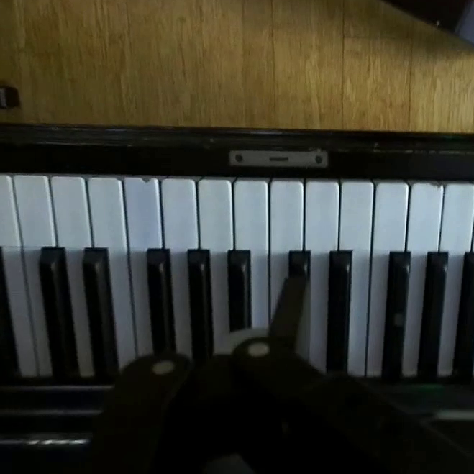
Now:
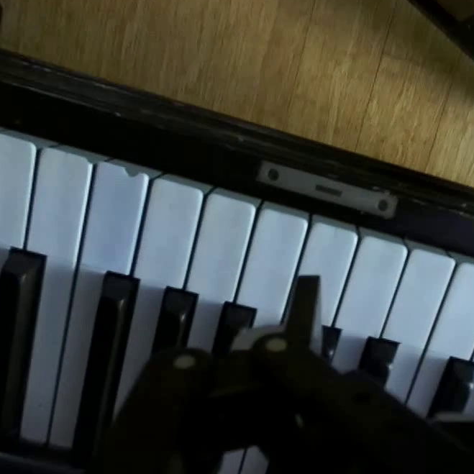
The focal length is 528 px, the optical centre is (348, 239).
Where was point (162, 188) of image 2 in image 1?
[168, 185]
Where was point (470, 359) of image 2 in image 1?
[406, 249]
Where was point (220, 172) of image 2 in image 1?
[205, 166]
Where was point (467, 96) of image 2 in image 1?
[428, 54]
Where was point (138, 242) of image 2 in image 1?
[162, 225]
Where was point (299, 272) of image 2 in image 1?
[271, 218]
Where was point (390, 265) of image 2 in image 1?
[330, 197]
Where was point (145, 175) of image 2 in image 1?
[155, 179]
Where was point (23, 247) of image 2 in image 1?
[92, 246]
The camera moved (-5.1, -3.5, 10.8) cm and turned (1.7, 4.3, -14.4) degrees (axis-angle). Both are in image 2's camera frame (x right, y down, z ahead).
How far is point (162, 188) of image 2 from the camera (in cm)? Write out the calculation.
In image 1: (168, 185)
Lens distortion: small
Without the rotation = (168, 185) rotated by (-1.7, -4.3, 14.4) degrees = (142, 150)
Parallax in y = 150 − 188 = -38 px
Pixels from centre = 150 − 239 = -89 px
Depth = (focal length × move down − pixels from centre × move ahead) ÷ parallax = (528 × (-3.5) − (-89) × 10.8) ÷ (-38) = (-1848 − (-961.2)) ÷ (-38) = -886.8 ÷ (-38) = 23.3 cm
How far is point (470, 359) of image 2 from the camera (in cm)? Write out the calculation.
In image 1: (406, 249)
Lens distortion: small
Without the rotation = (406, 249) rotated by (-1.7, -4.3, 14.4) degrees = (360, 274)
Parallax in x = 360 − 470 = -110 px
Pixels from centre = 360 − 348 = 12 px
Depth = (focal length × move right − pixels from centre × move ahead) ÷ parallax = (528 × (-5.1) − 12 × 10.8) ÷ (-110) = (-2692.8 − 129.6) ÷ (-110) = -2822.4 ÷ (-110) = 25.7 cm
